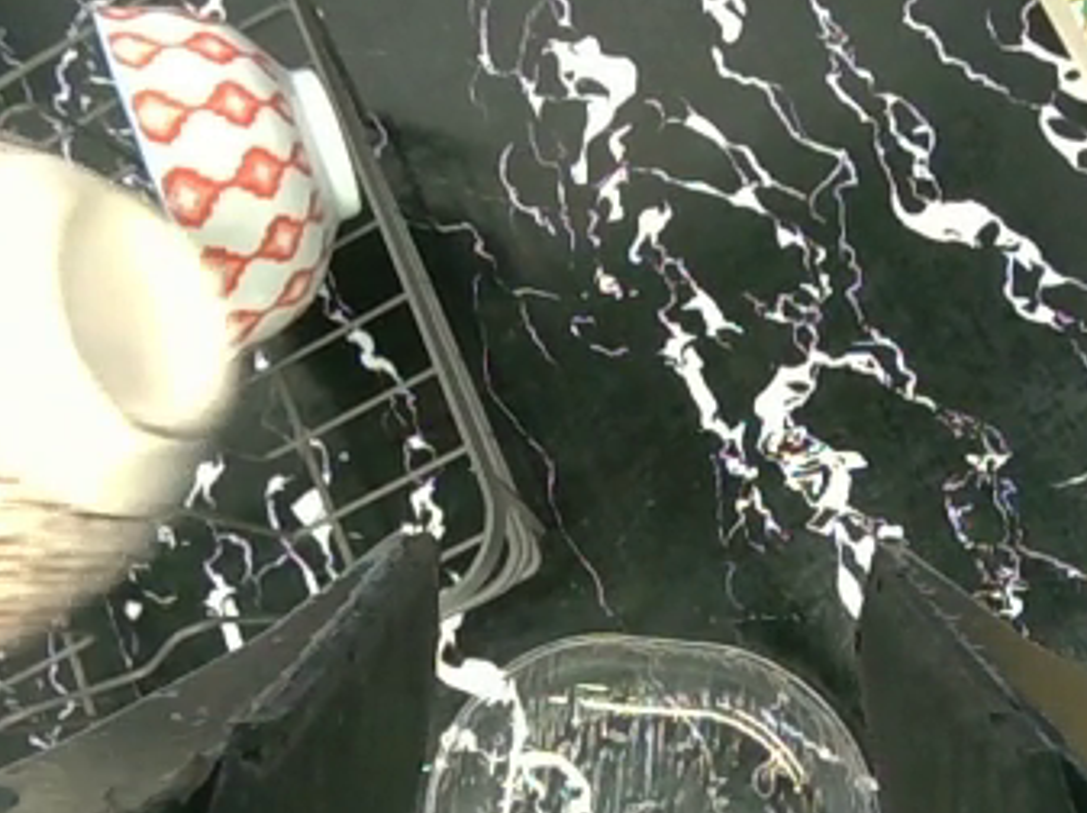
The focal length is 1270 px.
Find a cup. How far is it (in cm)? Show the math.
Pixel: (240, 133)
Endpoints: (175, 7), (315, 287)
Apparent size = sqrt((315 - 175)^2 + (287 - 7)^2) = 313 px
Real size: about 9.0 cm
Depth = focal length * real size / apparent size = 1270 * 9.0 / 313 = 36.5 cm
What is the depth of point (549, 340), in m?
0.447
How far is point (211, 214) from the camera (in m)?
0.355
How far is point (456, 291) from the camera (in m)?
0.459
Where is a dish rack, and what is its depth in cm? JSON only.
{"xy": [356, 440], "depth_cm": 45.6}
